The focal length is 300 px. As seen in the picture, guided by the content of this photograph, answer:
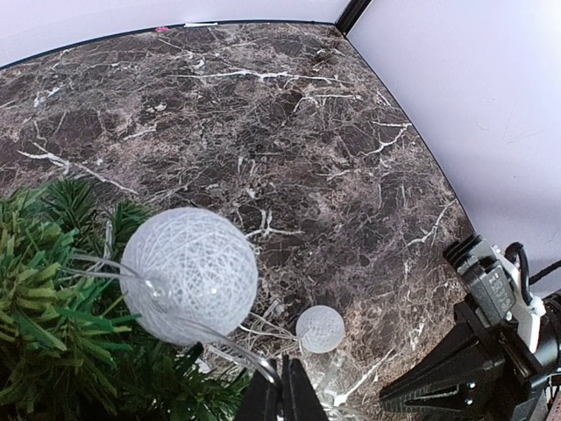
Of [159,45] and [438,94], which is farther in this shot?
[438,94]

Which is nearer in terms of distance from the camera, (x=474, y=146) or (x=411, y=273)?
(x=411, y=273)

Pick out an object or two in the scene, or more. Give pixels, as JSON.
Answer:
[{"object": "light string", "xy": [188, 274]}]

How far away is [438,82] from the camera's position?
52.5 cm

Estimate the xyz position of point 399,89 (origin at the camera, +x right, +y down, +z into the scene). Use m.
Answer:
(0.292, -0.283, 0.614)

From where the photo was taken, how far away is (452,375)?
148mm

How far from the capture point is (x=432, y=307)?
1.280 ft

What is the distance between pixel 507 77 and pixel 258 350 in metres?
0.602

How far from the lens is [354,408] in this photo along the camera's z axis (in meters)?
0.294

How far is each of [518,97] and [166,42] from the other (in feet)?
2.030

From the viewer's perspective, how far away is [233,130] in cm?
38.2

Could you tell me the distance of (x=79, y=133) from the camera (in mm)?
302

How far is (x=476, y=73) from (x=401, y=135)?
0.212 meters

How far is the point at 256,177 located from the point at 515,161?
49.4 centimetres

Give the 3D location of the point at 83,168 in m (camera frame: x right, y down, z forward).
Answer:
(-0.213, -0.048, 0.291)

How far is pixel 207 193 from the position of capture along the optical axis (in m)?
0.335

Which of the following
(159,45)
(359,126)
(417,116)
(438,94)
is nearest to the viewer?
(159,45)

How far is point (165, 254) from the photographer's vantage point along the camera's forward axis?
0.103 meters
